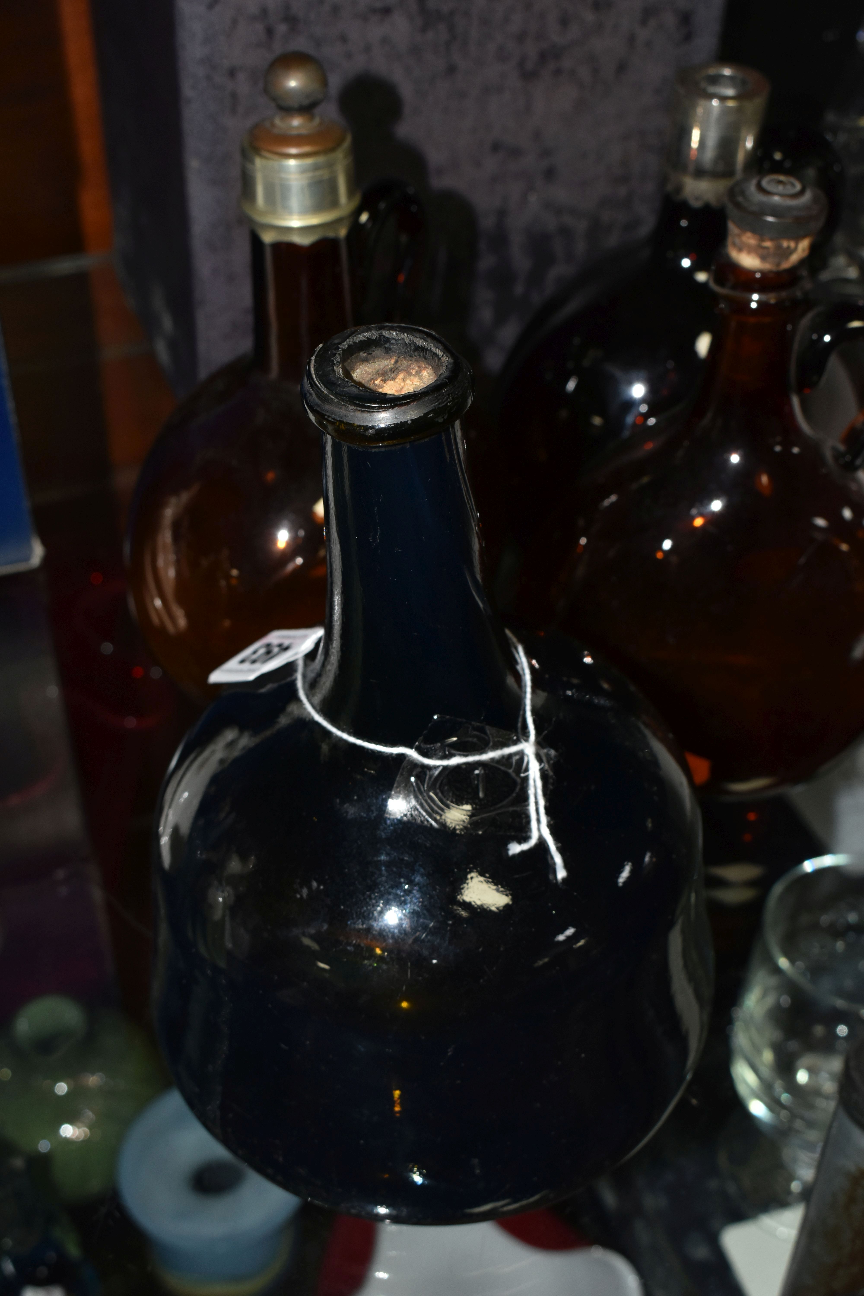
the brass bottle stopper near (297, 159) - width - 1.3 in
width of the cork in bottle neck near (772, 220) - 1.1 in
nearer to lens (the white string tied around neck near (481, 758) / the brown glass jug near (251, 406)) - The white string tied around neck
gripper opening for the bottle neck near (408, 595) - 1.6 in
